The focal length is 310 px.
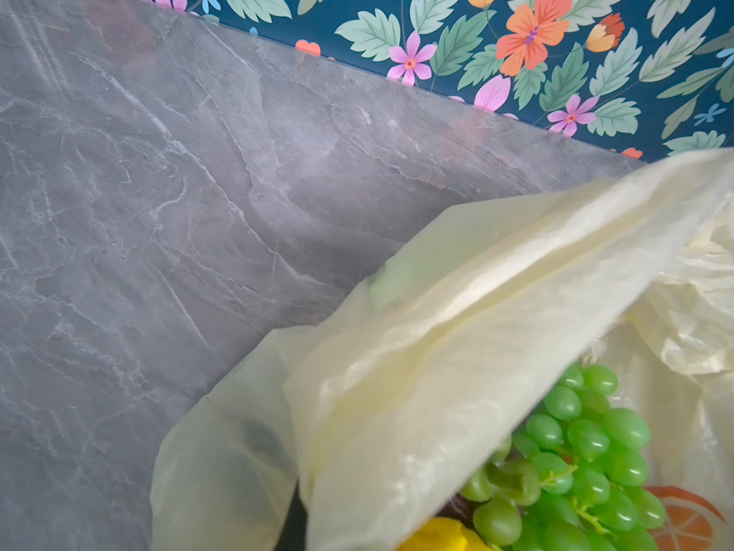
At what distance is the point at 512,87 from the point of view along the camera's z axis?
0.441 metres

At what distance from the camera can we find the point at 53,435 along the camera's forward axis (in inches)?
5.46

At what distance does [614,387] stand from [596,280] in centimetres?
18.2

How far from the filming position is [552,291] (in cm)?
7.2

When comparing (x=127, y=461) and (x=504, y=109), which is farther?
(x=504, y=109)

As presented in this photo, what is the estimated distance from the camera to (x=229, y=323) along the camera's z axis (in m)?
0.194

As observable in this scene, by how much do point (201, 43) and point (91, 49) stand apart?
0.101m

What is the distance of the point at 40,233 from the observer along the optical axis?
177 millimetres

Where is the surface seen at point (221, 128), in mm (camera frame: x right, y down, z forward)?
(-133, -124, 266)

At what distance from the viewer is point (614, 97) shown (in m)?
0.456

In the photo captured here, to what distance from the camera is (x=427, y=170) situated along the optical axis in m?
0.332

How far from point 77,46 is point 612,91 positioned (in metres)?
0.615

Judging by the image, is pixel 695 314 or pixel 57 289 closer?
pixel 57 289

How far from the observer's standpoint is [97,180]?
20.5cm

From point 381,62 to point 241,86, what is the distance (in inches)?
7.73

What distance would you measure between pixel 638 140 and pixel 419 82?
0.342 m

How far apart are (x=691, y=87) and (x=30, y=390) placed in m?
0.722

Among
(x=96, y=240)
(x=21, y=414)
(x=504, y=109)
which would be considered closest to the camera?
(x=21, y=414)

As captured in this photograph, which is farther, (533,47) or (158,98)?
(533,47)

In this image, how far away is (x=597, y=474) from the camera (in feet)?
0.595

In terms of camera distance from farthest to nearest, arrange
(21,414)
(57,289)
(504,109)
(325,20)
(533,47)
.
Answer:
(504,109), (533,47), (325,20), (57,289), (21,414)

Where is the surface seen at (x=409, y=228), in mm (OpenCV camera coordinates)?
(36, -39, 287)

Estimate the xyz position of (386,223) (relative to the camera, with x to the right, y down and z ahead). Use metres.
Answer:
(0.015, -0.043, 0.280)
